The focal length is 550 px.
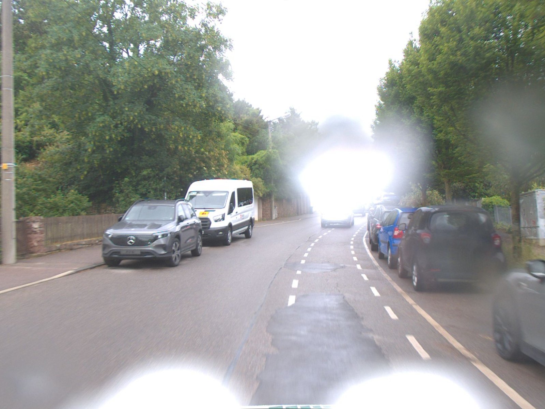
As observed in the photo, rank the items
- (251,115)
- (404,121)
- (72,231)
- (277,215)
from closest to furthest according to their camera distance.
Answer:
1. (72,231)
2. (404,121)
3. (277,215)
4. (251,115)

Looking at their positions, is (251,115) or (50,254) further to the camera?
(251,115)

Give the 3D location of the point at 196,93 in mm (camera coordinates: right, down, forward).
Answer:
(-3394, -4726, 24561)

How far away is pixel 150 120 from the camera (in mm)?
23903

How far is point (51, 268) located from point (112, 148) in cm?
1120

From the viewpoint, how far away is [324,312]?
8.16 metres

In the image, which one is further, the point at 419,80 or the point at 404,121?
the point at 404,121

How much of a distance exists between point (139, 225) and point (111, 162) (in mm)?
13275

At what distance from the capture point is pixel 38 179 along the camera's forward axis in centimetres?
2497

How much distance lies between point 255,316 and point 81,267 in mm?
7247

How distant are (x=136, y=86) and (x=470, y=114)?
15450 millimetres

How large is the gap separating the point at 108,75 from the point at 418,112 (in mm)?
14291

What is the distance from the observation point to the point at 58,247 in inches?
679

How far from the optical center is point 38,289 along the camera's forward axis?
418 inches

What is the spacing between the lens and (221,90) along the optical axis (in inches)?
1117

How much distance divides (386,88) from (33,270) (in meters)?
14.0

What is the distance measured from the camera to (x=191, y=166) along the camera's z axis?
28134mm

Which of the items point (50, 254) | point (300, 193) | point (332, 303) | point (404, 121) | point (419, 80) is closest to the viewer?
point (332, 303)

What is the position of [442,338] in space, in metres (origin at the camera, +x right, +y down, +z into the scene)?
(2.08, 1.56, 6.70)

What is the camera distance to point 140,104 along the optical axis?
2423 cm

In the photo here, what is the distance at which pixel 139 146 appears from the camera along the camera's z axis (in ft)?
87.0

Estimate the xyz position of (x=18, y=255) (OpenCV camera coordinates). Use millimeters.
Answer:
(-7023, 1340, 15383)

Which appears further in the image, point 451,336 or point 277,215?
point 277,215
